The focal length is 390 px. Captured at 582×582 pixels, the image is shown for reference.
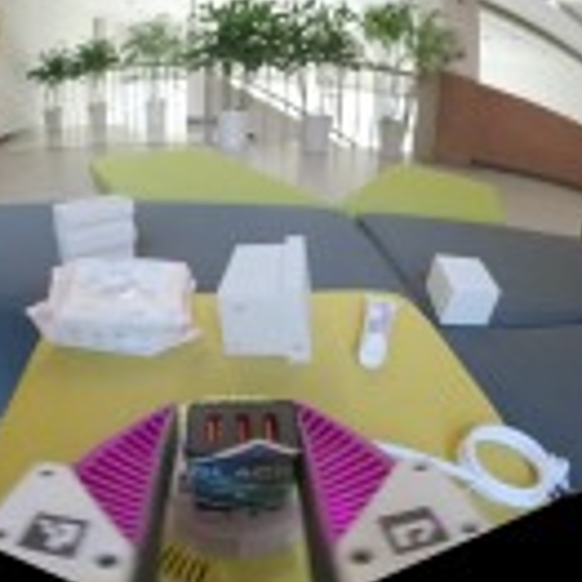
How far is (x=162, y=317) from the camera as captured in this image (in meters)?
0.315

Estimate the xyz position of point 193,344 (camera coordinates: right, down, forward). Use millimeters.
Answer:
(-86, 49, 340)

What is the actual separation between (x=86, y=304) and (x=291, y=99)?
15.576ft

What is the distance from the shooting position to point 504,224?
1022mm

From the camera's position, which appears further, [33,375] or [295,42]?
[295,42]

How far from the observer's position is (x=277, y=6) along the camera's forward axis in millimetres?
3061

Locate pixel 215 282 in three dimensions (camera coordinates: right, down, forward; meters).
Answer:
(-0.103, -0.012, 0.530)

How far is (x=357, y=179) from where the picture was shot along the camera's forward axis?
3.105m

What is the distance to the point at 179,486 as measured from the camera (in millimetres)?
171

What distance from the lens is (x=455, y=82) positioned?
3.828 m

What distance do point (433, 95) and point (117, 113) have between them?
4415mm

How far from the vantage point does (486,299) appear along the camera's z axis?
489 millimetres

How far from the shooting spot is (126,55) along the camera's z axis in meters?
4.474

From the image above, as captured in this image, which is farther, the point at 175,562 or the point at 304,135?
the point at 304,135

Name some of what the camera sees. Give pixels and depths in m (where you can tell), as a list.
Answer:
- charger (233, 459): 0.138 m
- white tissue box (264, 299): 0.311 m
- small white stick (375, 335): 0.346 m
- crumpled white bag (113, 304): 0.318 m
- yellow table (393, 393): 0.317 m
- coiled white cable (517, 464)

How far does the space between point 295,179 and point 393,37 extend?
2112 mm

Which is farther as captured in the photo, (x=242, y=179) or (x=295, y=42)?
(x=295, y=42)

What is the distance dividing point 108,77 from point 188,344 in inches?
231.59
